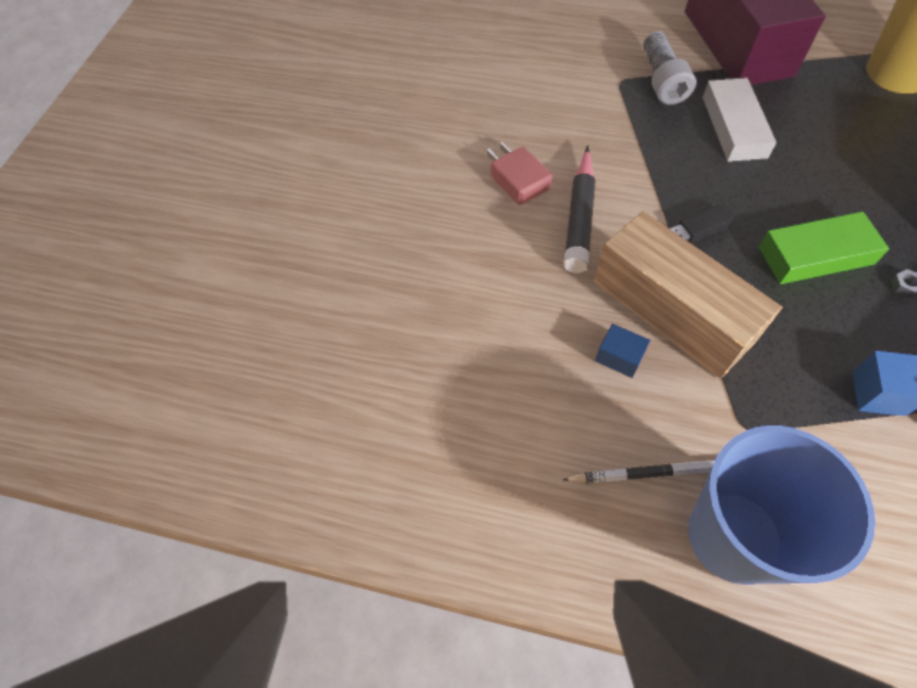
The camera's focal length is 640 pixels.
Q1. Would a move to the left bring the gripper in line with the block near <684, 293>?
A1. no

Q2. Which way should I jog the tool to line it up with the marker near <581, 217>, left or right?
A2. right

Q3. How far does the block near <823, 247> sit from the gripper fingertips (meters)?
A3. around 0.404 m

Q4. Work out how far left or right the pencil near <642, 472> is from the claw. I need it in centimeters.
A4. right: 11.3 cm

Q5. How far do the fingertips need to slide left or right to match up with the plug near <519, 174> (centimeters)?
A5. right: 5.2 cm

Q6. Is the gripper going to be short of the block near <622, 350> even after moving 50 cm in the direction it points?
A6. no

